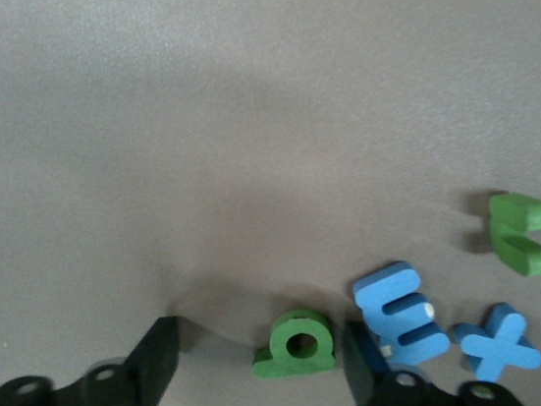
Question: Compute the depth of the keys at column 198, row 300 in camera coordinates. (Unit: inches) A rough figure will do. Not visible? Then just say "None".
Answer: None

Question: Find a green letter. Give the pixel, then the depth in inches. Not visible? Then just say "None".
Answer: column 297, row 343, 6 in

